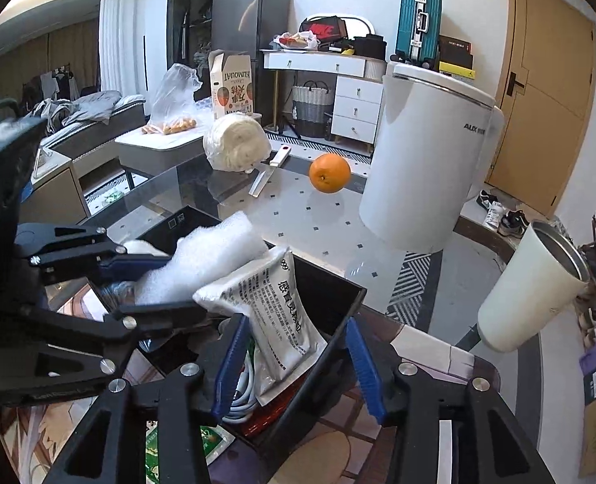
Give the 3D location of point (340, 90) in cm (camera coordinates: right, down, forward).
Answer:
(30.8, -111.4, 162.0)

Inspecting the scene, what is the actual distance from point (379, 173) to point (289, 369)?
260mm

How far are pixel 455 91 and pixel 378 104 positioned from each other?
163.9 cm

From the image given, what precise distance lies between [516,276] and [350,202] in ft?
0.877

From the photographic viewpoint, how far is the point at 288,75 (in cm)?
203.7

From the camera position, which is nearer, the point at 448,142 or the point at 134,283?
the point at 134,283

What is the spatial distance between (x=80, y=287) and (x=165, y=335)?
0.215 meters

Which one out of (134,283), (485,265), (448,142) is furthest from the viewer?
(485,265)

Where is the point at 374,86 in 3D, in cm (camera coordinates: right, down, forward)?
(52.4, -108.2, 148.4)

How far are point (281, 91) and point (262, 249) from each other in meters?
2.417

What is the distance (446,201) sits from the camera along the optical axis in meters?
0.268

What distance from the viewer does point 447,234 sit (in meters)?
0.308

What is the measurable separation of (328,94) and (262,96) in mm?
619

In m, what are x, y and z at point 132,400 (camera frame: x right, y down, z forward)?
(-0.054, 0.050, 0.058)

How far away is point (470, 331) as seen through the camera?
21.8 centimetres

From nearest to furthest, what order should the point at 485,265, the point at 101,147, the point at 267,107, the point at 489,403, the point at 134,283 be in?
the point at 489,403, the point at 134,283, the point at 485,265, the point at 101,147, the point at 267,107

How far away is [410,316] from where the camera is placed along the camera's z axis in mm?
234

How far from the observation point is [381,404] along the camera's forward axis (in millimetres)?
64

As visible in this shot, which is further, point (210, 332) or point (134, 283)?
point (210, 332)

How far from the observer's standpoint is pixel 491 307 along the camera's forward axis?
0.200m

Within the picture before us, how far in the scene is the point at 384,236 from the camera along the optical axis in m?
0.327

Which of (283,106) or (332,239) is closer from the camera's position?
(332,239)

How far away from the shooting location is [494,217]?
117.4 cm
